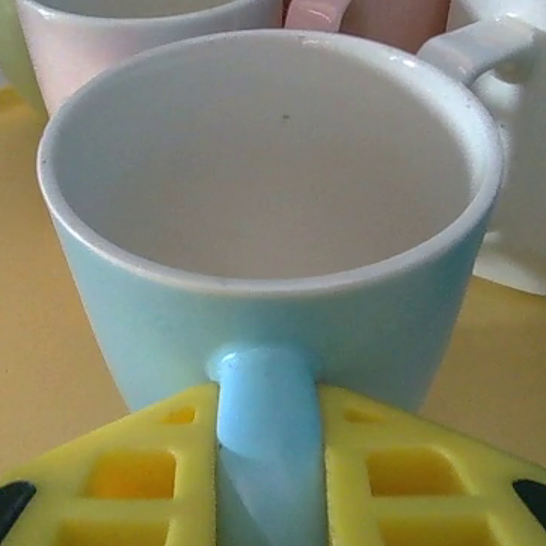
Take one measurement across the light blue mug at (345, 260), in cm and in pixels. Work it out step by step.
Physical size ≈ 7.1 cm
Edges: (103, 350), (491, 207)
Size in pixels = √((491 - 103)² + (350 - 207)²) = 414 px
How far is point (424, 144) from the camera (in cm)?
12.4
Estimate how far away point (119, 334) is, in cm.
9.8
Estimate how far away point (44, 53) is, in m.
0.164
